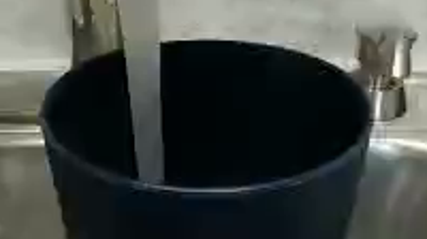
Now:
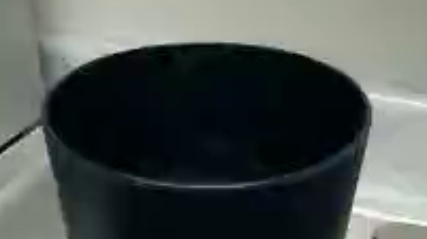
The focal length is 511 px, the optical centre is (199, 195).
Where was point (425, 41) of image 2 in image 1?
out of view
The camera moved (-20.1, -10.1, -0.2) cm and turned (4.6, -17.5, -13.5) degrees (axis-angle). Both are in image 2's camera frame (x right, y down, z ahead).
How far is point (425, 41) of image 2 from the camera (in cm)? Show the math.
Match in image 1: out of view, so can't triangulate
Estimated depth ≈ 43.3 cm
